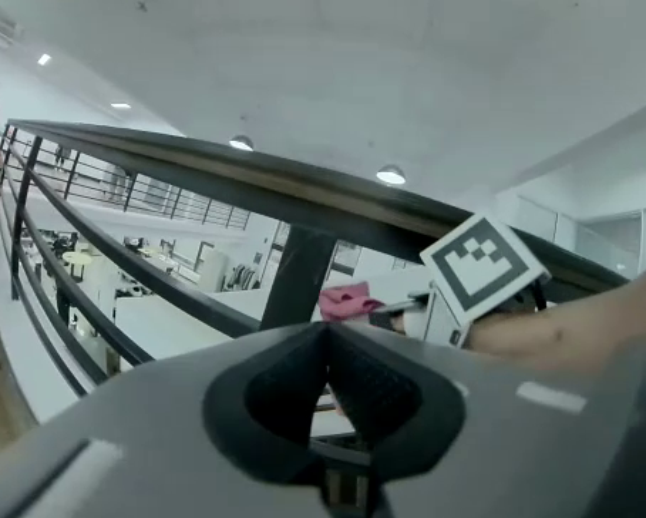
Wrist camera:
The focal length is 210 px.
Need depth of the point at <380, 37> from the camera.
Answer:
~175.1 centimeters.
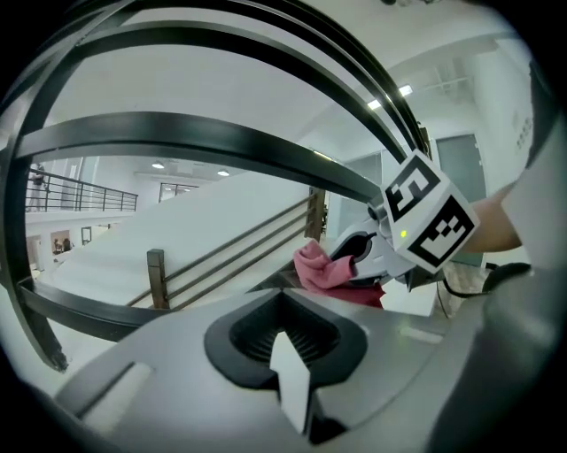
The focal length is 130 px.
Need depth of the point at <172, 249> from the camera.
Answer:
~119.0 centimeters.
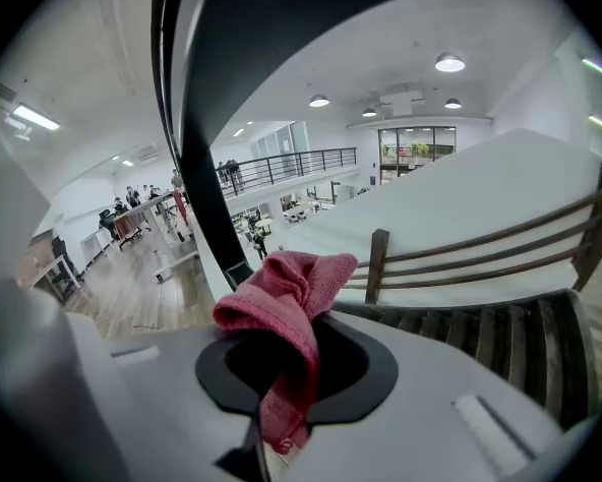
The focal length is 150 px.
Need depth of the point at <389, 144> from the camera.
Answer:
~523.7 centimeters.
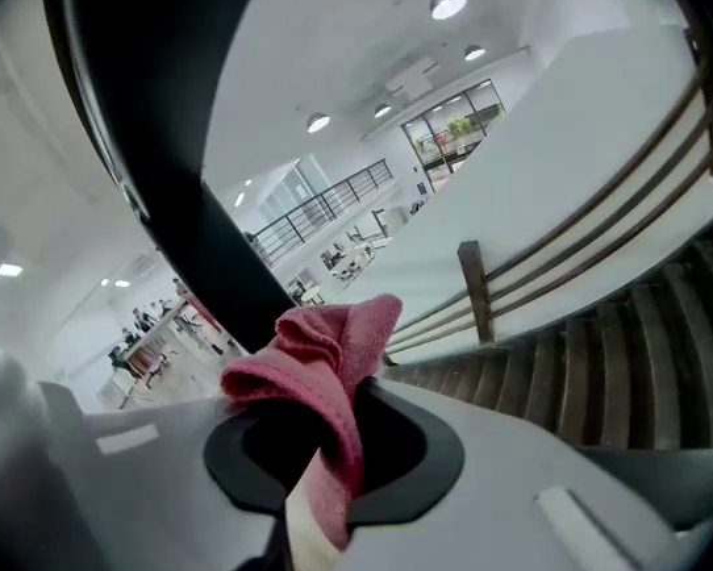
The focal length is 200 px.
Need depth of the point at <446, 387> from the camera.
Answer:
~180.1 centimeters.
